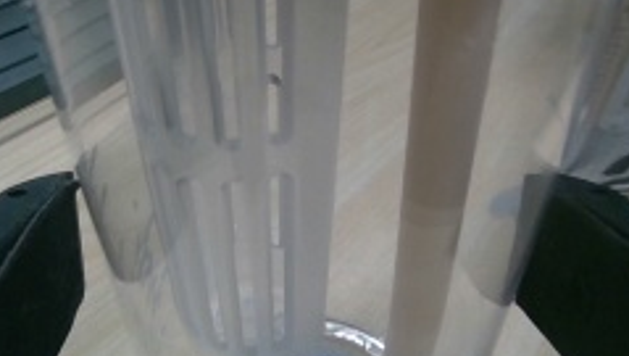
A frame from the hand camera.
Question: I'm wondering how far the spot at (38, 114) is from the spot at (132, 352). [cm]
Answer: 15.5 cm

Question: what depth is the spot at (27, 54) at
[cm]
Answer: 27.8 cm

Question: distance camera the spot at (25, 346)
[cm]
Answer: 7.4 cm

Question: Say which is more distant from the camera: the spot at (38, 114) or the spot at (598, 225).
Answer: the spot at (38, 114)

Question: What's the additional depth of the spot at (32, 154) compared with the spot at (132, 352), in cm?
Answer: 7.7 cm

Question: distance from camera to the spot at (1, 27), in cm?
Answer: 28.3 cm

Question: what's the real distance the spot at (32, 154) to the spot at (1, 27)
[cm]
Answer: 9.1 cm

